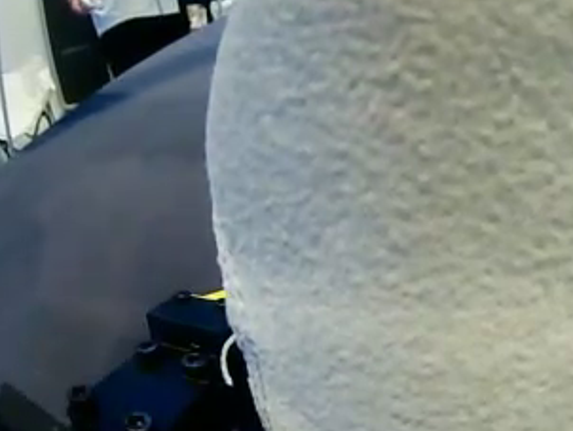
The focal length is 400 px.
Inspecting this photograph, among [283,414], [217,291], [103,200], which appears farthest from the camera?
[103,200]

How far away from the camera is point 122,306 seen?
168 millimetres

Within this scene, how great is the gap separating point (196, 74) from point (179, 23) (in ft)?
2.78

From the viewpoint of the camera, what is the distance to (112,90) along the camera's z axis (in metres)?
0.45

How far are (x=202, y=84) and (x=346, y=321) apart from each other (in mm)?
385

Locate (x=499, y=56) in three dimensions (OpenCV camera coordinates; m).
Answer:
(0.023, -0.017, 0.036)

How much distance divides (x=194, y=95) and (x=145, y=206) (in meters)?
0.17

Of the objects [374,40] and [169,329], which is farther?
[169,329]

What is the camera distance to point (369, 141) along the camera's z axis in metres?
0.04

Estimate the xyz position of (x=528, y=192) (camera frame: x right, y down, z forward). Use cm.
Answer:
(2.7, -0.2, 4.0)

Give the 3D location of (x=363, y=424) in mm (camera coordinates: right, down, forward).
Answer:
(8, 32, 55)

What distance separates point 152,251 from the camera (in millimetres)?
194

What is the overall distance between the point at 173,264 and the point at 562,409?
16.6 cm

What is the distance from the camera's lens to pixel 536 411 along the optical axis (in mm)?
46

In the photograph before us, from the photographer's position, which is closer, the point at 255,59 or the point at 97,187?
the point at 255,59

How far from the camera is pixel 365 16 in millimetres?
41

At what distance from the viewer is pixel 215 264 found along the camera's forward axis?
7.00 inches

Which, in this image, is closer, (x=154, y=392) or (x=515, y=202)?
(x=515, y=202)

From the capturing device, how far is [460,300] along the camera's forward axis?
4.6 cm

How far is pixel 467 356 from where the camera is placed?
46mm

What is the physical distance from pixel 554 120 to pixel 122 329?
0.556ft

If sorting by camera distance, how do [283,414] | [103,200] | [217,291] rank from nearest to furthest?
[283,414], [217,291], [103,200]
